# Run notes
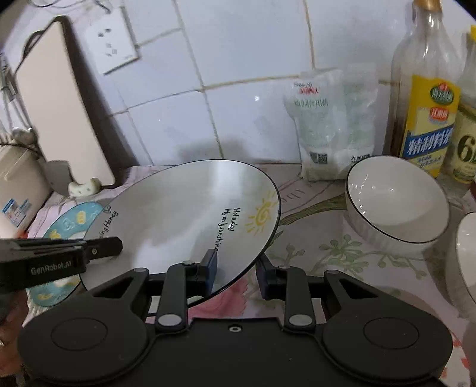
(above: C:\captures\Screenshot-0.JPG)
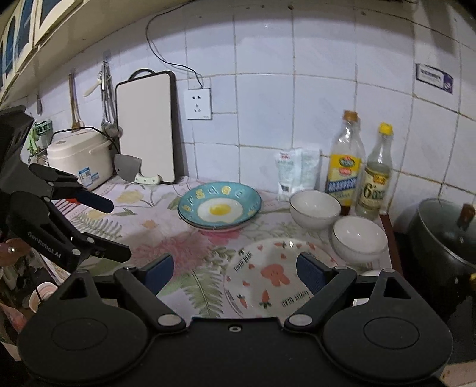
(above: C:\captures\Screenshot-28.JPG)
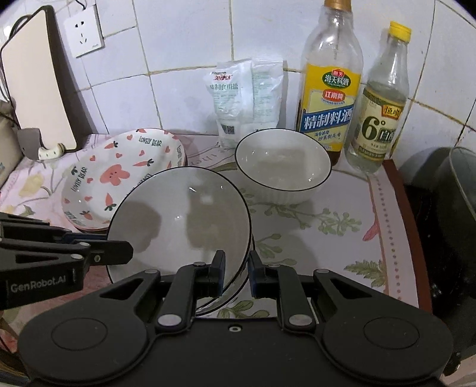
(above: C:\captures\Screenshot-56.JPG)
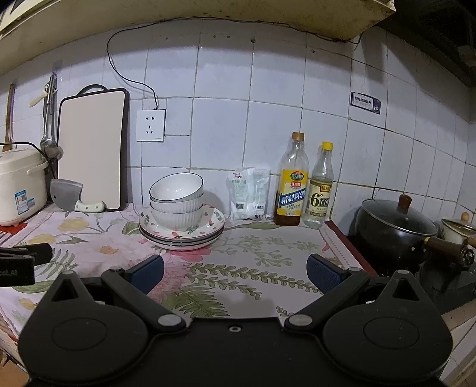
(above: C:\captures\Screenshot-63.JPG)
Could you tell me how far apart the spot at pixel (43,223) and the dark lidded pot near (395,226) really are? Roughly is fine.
Roughly 94 cm.
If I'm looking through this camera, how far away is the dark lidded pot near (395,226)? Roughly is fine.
Roughly 42 cm.
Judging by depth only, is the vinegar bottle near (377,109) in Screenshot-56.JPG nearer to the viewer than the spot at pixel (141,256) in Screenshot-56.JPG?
Nope.
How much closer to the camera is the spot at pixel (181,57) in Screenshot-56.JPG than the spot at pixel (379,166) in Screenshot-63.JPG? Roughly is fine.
33 cm.
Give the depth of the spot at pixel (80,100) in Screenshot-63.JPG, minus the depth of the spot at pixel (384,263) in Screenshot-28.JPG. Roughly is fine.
14 cm.
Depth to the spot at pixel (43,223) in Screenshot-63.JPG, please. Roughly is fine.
Roughly 47 cm.
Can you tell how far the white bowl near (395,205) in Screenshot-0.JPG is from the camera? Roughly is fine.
Roughly 21 cm.
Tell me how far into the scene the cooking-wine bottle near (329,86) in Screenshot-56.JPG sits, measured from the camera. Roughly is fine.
Roughly 23 cm.
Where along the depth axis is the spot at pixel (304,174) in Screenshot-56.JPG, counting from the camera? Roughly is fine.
Roughly 30 cm.
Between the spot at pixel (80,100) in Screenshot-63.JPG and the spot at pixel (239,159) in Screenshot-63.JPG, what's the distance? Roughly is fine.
Roughly 56 cm.
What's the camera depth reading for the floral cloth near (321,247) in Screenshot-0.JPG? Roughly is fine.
Roughly 22 cm.
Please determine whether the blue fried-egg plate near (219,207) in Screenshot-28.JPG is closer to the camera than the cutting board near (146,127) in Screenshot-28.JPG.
Yep.
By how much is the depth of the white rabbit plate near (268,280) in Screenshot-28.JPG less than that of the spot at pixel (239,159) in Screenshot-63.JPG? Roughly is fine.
25 cm.
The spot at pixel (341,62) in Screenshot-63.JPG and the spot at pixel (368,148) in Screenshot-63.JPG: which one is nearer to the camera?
The spot at pixel (341,62) in Screenshot-63.JPG.
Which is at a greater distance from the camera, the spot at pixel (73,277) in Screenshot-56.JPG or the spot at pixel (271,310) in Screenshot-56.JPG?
The spot at pixel (271,310) in Screenshot-56.JPG.
